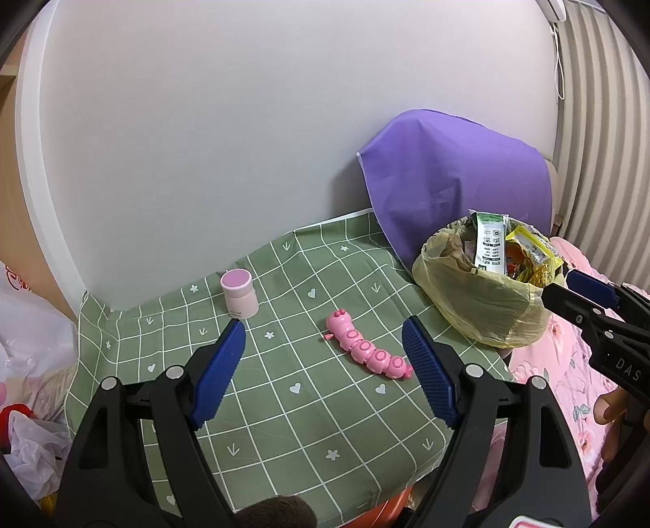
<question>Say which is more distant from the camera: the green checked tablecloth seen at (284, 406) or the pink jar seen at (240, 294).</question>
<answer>the pink jar</answer>
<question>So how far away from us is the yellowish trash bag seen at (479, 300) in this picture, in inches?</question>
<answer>12.4 inches</answer>
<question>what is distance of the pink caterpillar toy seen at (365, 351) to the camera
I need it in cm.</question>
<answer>31.2 centimetres</answer>
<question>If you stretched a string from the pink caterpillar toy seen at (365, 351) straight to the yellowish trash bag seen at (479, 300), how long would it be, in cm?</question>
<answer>18.5 centimetres</answer>
